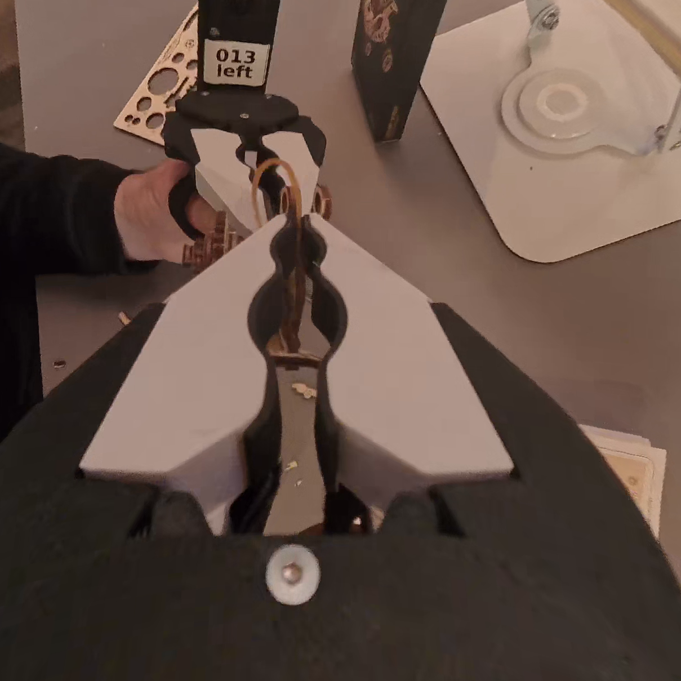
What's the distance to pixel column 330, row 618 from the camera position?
About 0.052 meters.
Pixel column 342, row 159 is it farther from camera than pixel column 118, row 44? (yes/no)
No.
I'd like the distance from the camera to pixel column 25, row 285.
About 0.395 meters.
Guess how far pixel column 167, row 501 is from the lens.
About 0.062 meters.
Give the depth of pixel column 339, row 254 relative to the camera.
About 0.109 meters.
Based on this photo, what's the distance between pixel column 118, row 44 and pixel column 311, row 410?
About 0.440 meters.
